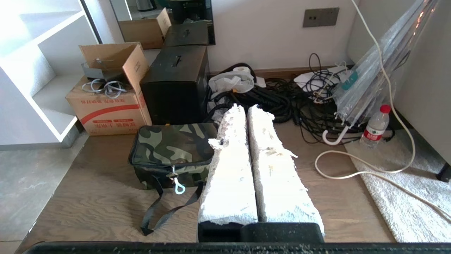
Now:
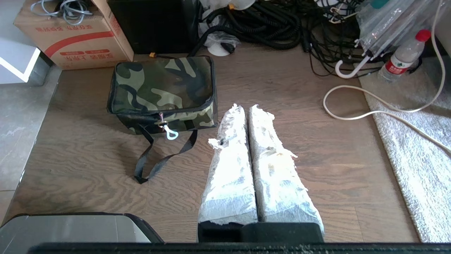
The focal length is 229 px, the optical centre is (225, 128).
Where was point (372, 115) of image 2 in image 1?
[360, 175]
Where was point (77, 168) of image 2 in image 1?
[86, 220]
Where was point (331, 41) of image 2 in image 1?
[317, 116]
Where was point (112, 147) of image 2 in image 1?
[123, 201]
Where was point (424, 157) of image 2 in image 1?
[414, 213]
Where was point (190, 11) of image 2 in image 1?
[201, 93]
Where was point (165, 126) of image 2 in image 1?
[175, 178]
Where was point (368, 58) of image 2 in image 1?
[348, 127]
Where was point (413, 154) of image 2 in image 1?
[403, 210]
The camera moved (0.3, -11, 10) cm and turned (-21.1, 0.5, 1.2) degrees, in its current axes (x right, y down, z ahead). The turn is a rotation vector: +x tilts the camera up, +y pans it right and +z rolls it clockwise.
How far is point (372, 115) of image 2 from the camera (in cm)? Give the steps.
Same point in image 1: (360, 175)
Lens distortion: small
Corrected for the turn = (360, 175) rotated by (21.1, -0.5, -1.2) degrees = (357, 87)
Disparity in y = 87 - 115 = -28 px
Pixels from centre = 87 - 128 = -41 px
Depth = (focal length * move down - pixels from centre * move ahead) / disparity = (229 * (-11) - (-41) * 10) / (-28) = (-2519 - (-410)) / (-28) = -2109 / (-28) = 75.3 cm
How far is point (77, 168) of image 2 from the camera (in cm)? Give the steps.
Same point in image 1: (86, 220)
Lens distortion: small
Corrected for the turn = (86, 220) rotated by (21.1, -0.5, -1.2) degrees = (95, 134)
Disparity in y = 134 - 168 = -34 px
Pixels from centre = 134 - 128 = 6 px
Depth = (focal length * move down - pixels from centre * move ahead) / disparity = (229 * (-11) - 6 * 10) / (-34) = (-2519 - 60) / (-34) = -2579 / (-34) = 75.9 cm
